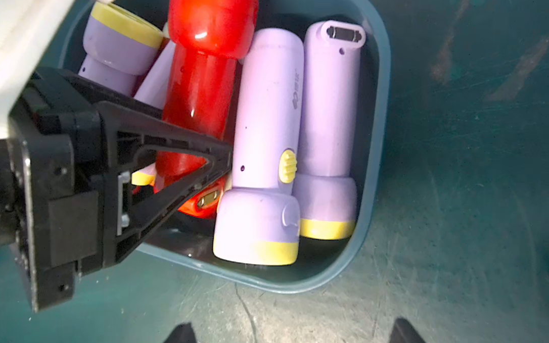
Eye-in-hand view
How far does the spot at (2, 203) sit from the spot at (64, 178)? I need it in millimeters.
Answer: About 32 mm apart.
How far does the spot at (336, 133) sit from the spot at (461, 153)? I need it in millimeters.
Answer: About 86 mm apart.
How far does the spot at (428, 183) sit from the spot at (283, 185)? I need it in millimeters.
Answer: About 104 mm apart.
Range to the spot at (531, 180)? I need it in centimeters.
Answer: Roughly 20.0 cm from the viewpoint.
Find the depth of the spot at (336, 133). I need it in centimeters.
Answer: I'd estimate 19.6 cm.
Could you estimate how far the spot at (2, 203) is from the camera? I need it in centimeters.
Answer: That's 13.5 cm.
